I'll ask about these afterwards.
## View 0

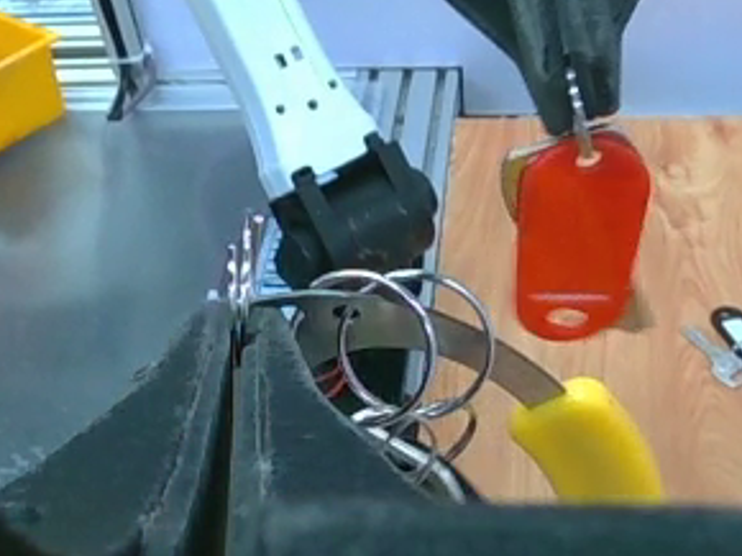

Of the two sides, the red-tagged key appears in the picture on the right.
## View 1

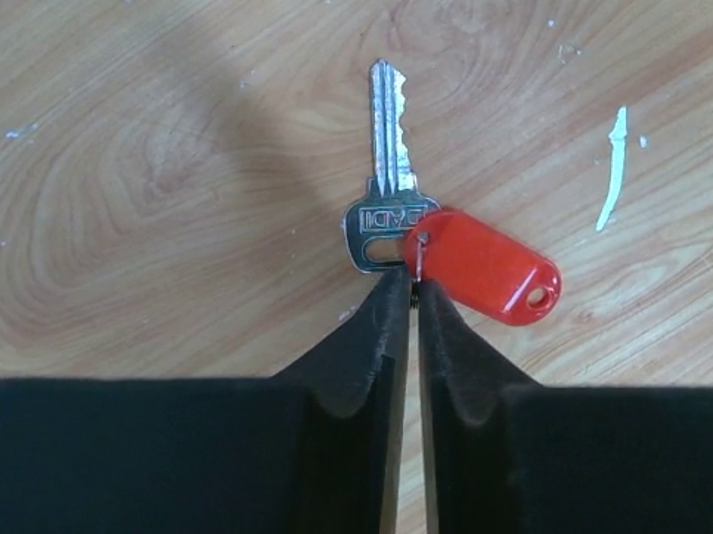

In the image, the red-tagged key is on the right.
